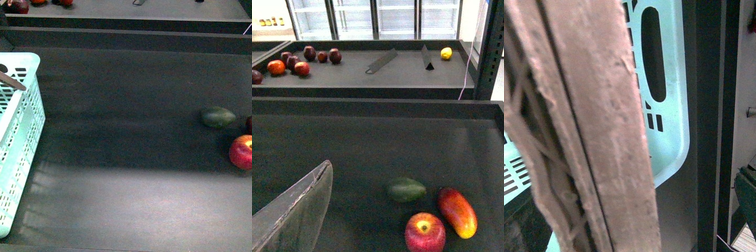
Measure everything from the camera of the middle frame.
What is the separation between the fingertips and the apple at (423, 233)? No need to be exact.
~38 centimeters
